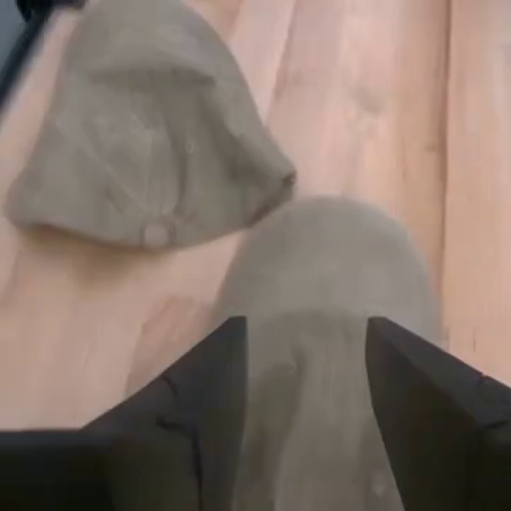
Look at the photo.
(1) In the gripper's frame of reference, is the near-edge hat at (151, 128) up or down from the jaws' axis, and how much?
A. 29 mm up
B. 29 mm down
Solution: A
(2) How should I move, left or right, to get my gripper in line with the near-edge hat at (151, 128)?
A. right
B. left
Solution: B
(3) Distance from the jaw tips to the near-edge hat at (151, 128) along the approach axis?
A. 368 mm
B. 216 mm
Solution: B
